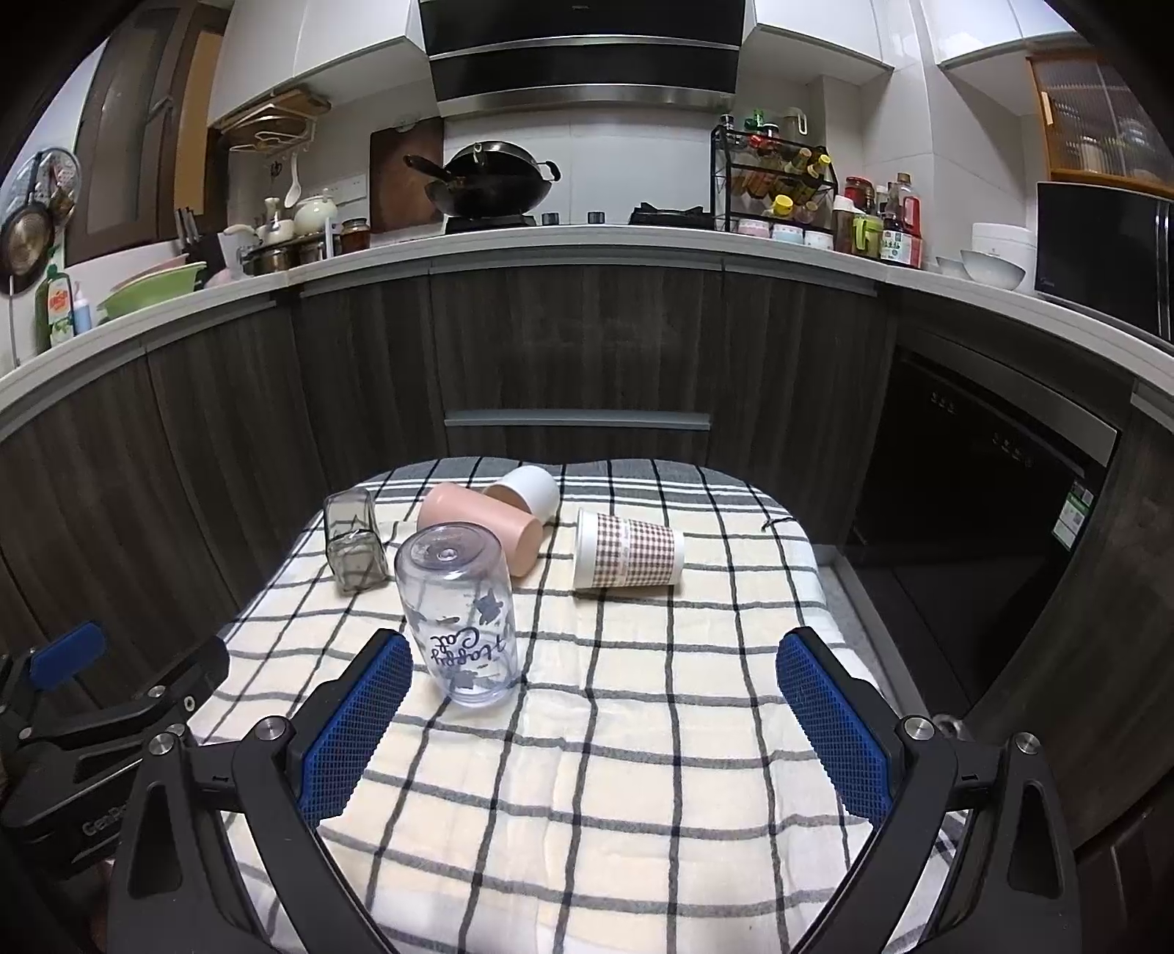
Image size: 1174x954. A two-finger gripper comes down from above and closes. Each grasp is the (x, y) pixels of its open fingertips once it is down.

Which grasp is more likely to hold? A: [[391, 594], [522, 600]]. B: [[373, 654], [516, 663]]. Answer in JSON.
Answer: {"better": "A", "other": "misses"}

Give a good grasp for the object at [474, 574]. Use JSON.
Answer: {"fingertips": [[387, 606], [523, 575]]}

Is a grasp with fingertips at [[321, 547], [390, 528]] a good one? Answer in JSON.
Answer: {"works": true}

